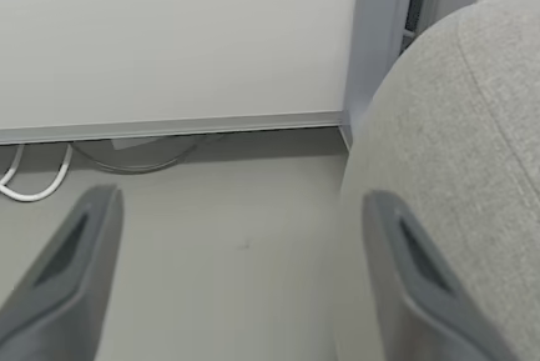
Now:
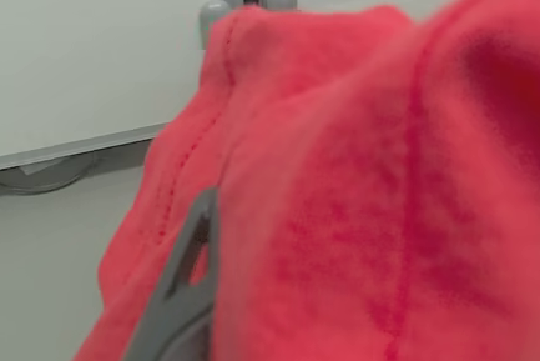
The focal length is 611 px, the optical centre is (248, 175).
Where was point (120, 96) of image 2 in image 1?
[240, 76]
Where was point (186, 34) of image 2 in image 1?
[334, 12]
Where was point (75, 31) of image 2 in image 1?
out of view
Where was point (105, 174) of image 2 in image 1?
[202, 164]
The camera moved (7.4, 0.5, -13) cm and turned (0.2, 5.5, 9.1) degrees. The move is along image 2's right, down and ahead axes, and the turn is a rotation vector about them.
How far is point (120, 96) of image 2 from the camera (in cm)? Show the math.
Match in image 1: (240, 76)
Lens distortion: small
Corrected for the turn = (240, 76) rotated by (-0.2, -5.5, -9.1) degrees = (166, 85)
Shift in x = 166 - 120 = 46 px
Pixels from centre = 166 - 248 = -82 px
Depth = (focal length * move right - pixels from centre * move ahead) / shift = (611 * 7.4 - (-82) * (-13)) / 46 = (4521.4 - 1066) / 46 = 3455.4 / 46 = 75.1 cm
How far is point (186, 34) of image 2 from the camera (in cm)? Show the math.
Match in image 1: (334, 12)
Lens distortion: small
Corrected for the turn = (334, 12) rotated by (-0.2, -5.5, -9.1) degrees = (249, 9)
Shift in x = 249 - 186 = 63 px
Pixels from centre = 249 - 248 = 1 px
Depth = (focal length * move right - pixels from centre * move ahead) / shift = (611 * 7.4 - 1 * (-13)) / 63 = (4521.4 - (-13)) / 63 = 4534.4 / 63 = 72.0 cm
